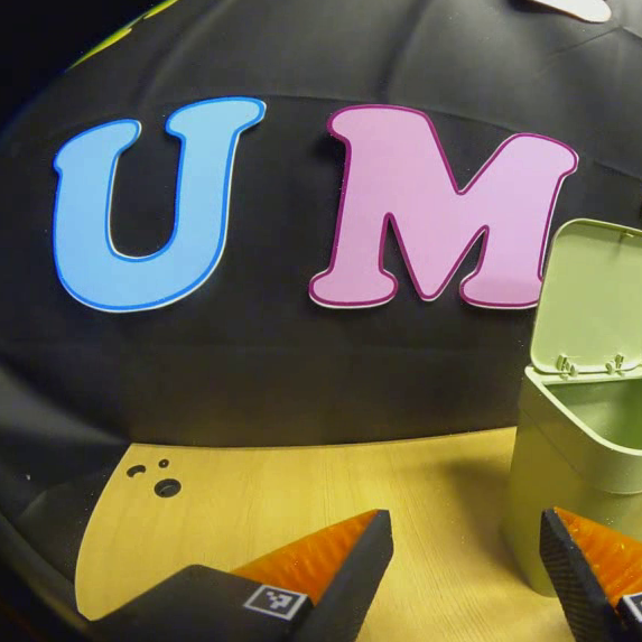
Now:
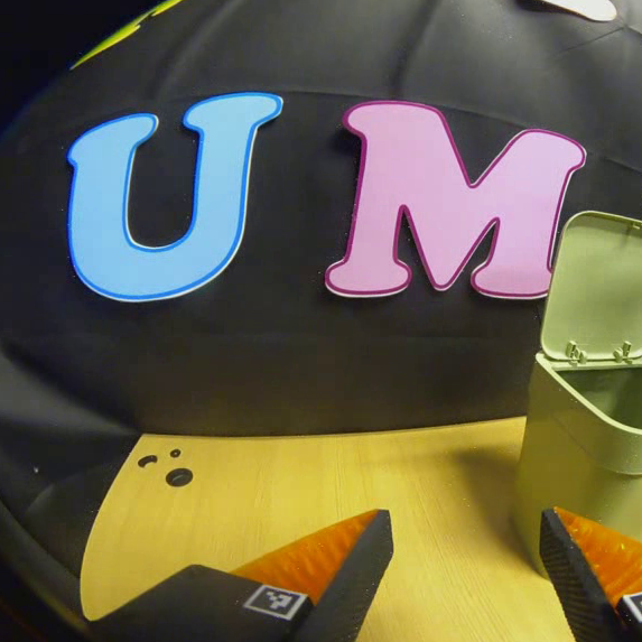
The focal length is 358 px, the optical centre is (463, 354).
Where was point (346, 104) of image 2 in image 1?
[331, 109]
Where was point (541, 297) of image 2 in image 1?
[531, 307]
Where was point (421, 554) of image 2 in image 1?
[410, 567]
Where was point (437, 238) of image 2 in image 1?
[424, 246]
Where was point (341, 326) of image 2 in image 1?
[327, 337]
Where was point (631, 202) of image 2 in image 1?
[624, 208]
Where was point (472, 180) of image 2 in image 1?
[460, 187]
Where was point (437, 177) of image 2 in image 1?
[424, 184]
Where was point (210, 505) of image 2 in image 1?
[199, 515]
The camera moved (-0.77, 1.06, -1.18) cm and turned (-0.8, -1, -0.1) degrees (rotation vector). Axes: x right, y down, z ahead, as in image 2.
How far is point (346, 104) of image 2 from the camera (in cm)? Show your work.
In image 1: (331, 109)
Lens distortion: too large to triangulate
Estimated depth ~ 31.6 cm
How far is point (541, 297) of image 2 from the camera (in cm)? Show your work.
In image 1: (531, 307)
Lens distortion: too large to triangulate
Estimated depth ~ 55.0 cm
